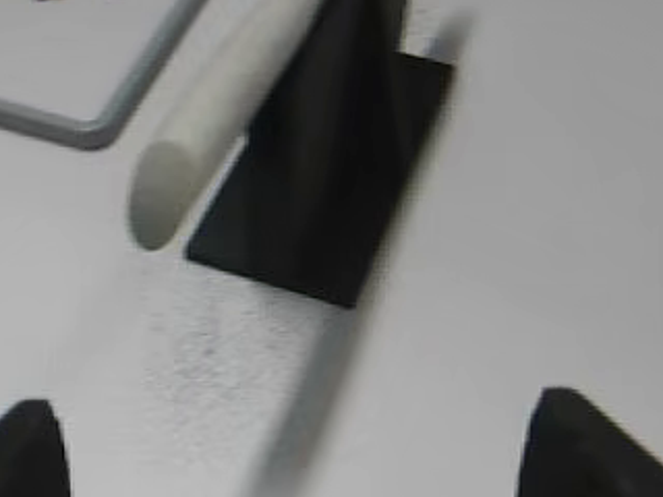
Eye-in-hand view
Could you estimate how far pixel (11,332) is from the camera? Approximately 402 mm.
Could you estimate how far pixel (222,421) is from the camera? Approximately 380 mm.
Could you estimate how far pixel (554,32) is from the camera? Approximately 525 mm.
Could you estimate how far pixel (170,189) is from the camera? Approximately 273 mm.
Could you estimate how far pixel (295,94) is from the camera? Approximately 341 mm.
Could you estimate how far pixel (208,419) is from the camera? Approximately 380 mm.
